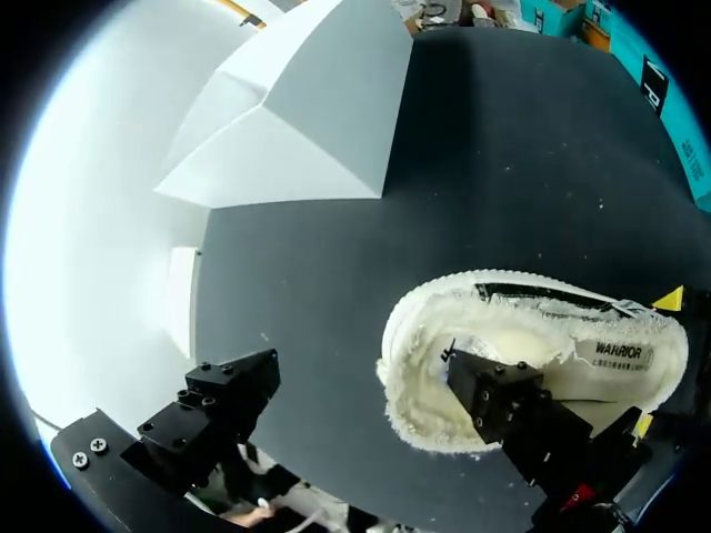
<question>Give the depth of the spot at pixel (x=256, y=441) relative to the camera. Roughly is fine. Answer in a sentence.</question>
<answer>From the viewpoint of this photo, the spot at pixel (x=256, y=441) is 274 mm away.</answer>
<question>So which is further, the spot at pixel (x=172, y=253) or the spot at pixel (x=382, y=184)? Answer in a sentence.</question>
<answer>When the spot at pixel (x=172, y=253) and the spot at pixel (x=382, y=184) are compared by camera distance, the farther is the spot at pixel (x=172, y=253).</answer>
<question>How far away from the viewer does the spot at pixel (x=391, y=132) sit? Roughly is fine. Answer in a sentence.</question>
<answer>The spot at pixel (x=391, y=132) sits 206 mm from the camera.</answer>
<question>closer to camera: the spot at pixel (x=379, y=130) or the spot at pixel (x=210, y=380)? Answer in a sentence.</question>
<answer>Weighing the spot at pixel (x=379, y=130) against the spot at pixel (x=210, y=380) for camera distance, the nearer is the spot at pixel (x=210, y=380).</answer>
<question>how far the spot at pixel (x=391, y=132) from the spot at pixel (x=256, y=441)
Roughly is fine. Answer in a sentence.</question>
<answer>The Euclidean distance from the spot at pixel (x=391, y=132) to the spot at pixel (x=256, y=441) measures 460 mm.</answer>
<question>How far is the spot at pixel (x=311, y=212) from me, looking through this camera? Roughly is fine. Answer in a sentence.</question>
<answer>The z-distance from the camera to the spot at pixel (x=311, y=212) is 250 mm.</answer>
